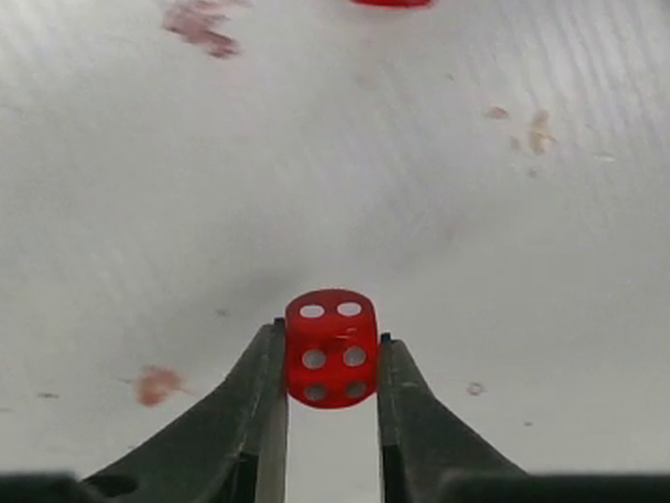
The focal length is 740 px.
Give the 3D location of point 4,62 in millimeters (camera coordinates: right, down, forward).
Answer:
(-71, -40, 162)

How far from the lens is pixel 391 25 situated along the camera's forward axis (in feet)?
0.537

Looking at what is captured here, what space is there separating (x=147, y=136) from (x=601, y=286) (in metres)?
0.121

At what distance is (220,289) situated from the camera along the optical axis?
0.186 metres

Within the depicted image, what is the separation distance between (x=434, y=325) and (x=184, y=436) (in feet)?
0.359

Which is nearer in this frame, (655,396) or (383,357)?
(383,357)

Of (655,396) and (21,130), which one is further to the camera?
(655,396)

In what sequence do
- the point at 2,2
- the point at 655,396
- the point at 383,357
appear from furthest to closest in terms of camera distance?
the point at 655,396 > the point at 2,2 > the point at 383,357

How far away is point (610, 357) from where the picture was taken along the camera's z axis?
0.201 meters

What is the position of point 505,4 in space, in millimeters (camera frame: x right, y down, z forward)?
(38, -55, 163)

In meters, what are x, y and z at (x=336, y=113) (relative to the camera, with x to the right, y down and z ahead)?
(0.001, -0.032, 0.170)

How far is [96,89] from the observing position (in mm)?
165

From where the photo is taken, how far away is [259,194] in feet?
0.580

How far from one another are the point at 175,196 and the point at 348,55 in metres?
0.052

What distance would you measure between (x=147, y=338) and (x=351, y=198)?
0.063 m

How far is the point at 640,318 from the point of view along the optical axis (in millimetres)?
197

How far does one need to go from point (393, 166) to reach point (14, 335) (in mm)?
103

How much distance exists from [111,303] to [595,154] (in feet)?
0.411

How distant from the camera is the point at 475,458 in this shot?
8.7 centimetres

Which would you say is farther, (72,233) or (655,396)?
(655,396)

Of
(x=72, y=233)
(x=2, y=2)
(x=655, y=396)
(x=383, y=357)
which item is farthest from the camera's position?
(x=655, y=396)

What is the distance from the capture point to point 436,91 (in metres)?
0.170

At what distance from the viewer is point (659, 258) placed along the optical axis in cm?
19.0
